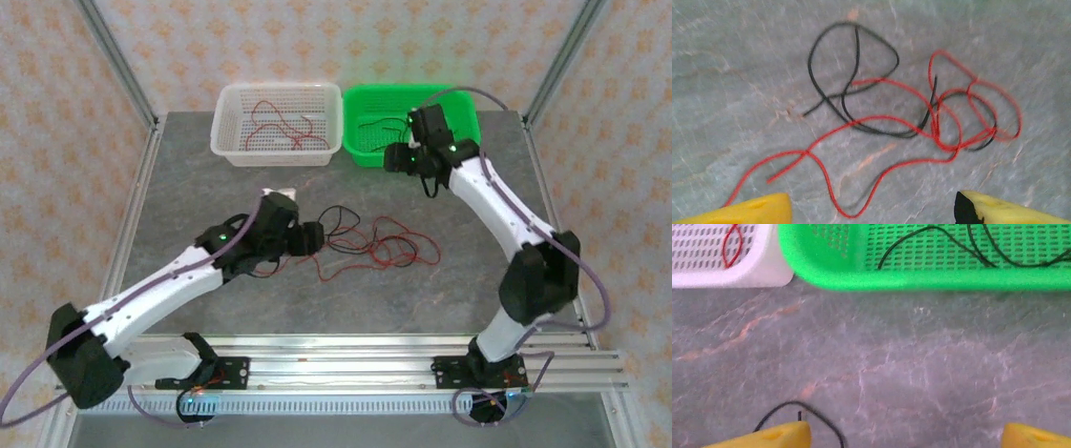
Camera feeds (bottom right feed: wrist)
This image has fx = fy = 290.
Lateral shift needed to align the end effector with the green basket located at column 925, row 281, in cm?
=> right 1.4 centimetres
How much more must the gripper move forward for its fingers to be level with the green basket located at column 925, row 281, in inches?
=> 5.3 inches
